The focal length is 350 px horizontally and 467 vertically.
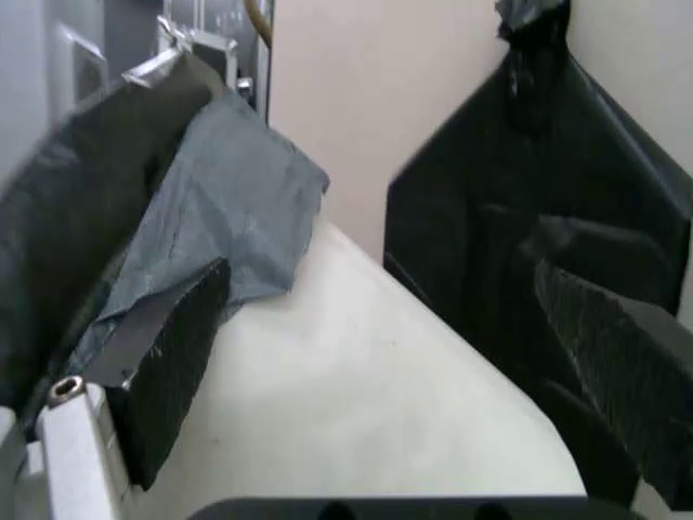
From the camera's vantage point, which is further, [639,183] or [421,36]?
[421,36]

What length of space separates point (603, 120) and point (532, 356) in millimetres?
175

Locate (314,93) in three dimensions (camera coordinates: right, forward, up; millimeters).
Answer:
(-52, 680, 245)

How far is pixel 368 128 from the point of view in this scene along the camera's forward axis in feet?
1.856

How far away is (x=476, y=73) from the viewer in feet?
1.375

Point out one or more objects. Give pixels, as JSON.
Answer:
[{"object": "white bin", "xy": [357, 423]}]

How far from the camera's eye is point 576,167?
12.33 inches

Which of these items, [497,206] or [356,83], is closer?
[497,206]

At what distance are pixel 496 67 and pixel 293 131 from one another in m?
0.438

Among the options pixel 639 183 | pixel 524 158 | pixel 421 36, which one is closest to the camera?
pixel 639 183

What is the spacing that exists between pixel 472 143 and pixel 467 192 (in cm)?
4.3

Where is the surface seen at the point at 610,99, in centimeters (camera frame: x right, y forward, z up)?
(23.3, 30.0, 10.6)

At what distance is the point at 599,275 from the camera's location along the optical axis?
0.295 metres

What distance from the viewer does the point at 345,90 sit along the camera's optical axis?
60.8 cm

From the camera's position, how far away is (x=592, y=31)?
32.7 cm

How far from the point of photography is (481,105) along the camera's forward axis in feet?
1.248

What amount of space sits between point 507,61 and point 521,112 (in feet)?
0.140

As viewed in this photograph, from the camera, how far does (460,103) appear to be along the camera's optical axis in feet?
1.431
